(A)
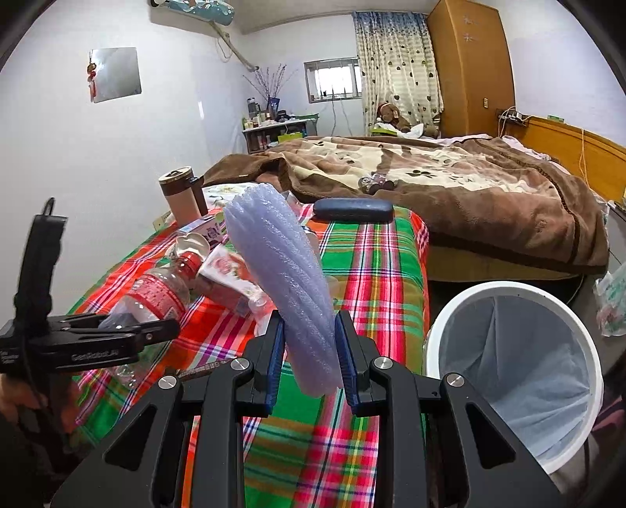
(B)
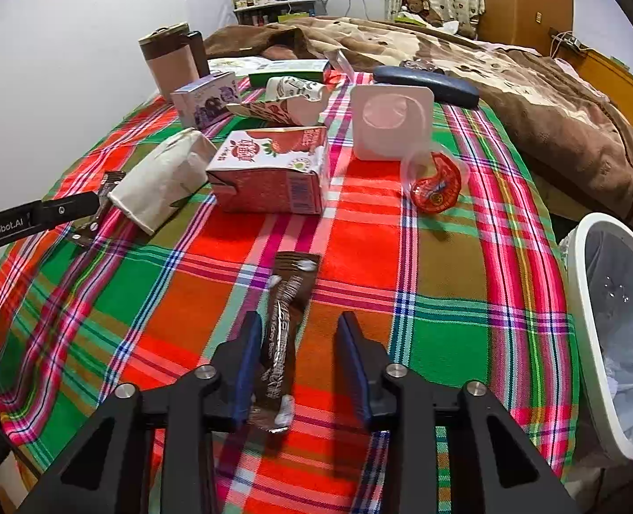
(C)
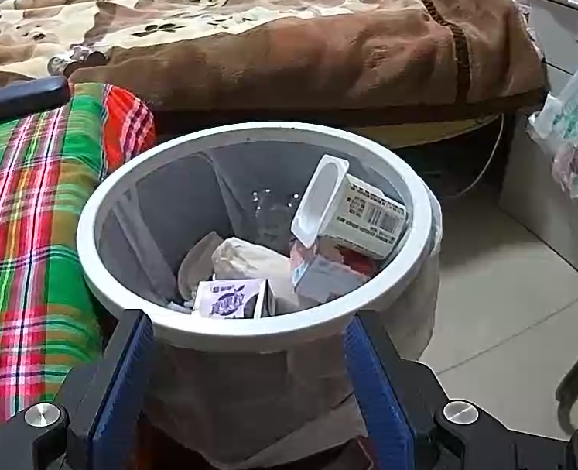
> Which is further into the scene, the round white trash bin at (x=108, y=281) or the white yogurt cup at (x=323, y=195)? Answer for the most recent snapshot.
The white yogurt cup.
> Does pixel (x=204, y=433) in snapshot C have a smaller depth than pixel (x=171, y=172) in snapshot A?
Yep.
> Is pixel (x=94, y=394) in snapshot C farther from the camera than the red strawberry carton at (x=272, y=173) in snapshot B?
Nope.
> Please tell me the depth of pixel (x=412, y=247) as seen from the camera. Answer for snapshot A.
33.6cm.
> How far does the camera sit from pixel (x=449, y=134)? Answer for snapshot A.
185.3cm.
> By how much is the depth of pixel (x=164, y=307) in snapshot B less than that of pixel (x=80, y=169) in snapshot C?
24.0cm.
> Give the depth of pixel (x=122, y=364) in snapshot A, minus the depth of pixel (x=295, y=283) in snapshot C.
-21.9cm.
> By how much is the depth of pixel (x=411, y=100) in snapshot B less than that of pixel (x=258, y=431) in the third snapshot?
11.4cm.
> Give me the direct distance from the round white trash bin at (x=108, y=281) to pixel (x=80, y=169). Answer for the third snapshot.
15.9cm.
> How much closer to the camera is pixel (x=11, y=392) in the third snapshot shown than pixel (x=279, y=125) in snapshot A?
203.3cm.
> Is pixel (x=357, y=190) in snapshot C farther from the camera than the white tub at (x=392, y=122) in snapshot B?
Yep.
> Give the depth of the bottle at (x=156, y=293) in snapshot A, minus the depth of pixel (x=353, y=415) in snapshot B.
8.3cm.
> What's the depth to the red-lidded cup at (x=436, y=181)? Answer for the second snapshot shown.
14.8cm.
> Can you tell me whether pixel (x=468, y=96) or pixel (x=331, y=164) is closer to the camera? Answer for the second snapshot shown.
Pixel (x=331, y=164).
